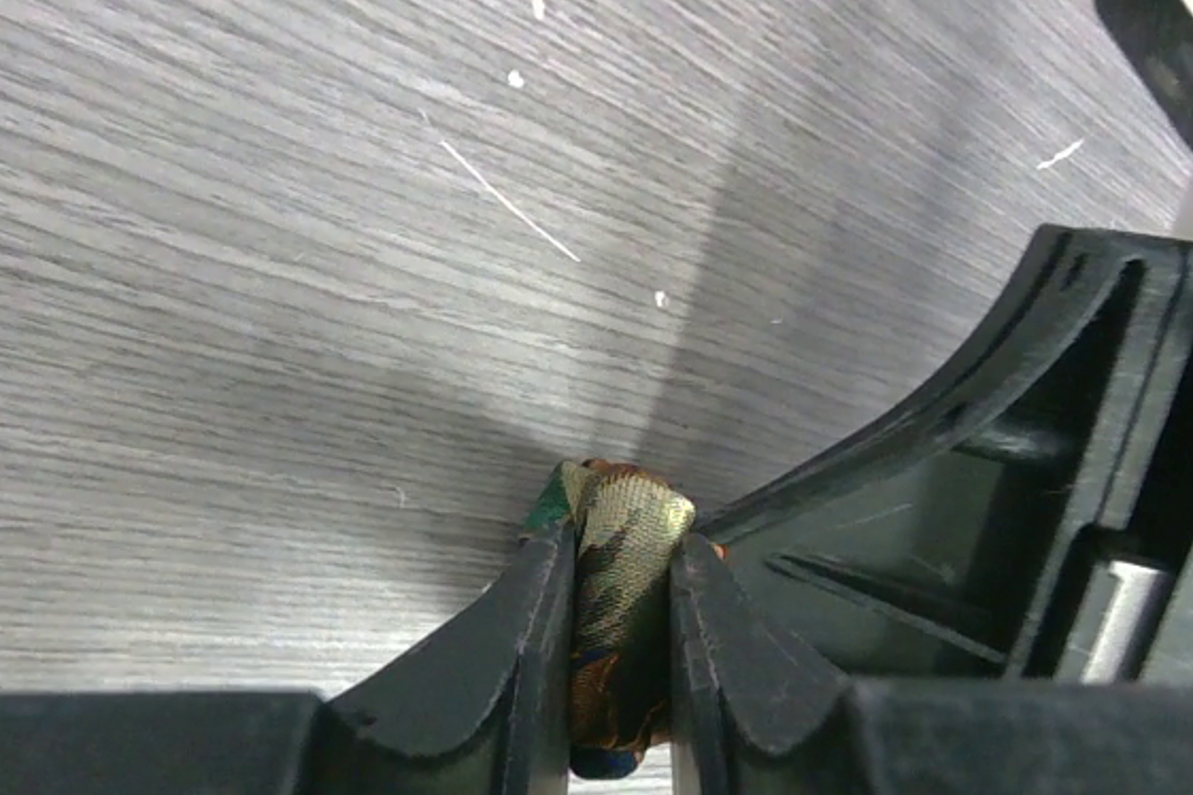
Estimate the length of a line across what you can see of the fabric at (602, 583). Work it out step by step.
Actual span ≈ 4.3 cm
Edge pixels: (579, 776), (617, 464)
Span in pixels = √((617 - 579)² + (776 - 464)²) = 314 px
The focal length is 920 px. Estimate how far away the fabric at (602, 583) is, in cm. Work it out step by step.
Distance from the camera = focal length × actual span / span in pixels = 920 × 4.3 / 314 = 12.6 cm
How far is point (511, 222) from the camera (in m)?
0.180
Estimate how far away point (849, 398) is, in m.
0.248
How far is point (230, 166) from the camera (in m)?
0.149
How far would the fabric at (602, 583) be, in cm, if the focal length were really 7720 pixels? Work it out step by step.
Distance from the camera = focal length × actual span / span in pixels = 7720 × 4.3 / 314 = 105.7 cm
